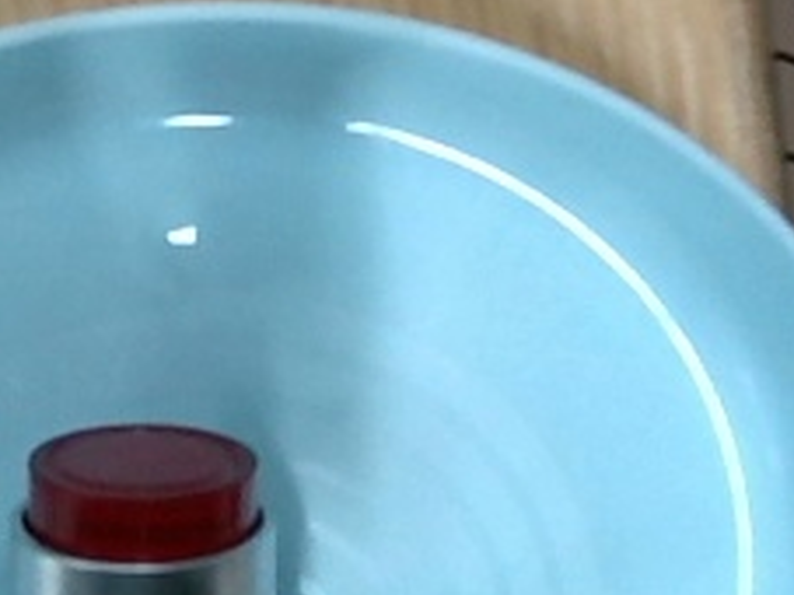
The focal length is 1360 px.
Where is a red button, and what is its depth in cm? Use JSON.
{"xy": [145, 488], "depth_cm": 13.1}
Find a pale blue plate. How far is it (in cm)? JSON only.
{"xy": [575, 418], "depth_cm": 16.5}
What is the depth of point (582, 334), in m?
0.160
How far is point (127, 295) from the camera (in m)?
0.153
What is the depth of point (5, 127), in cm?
14.0
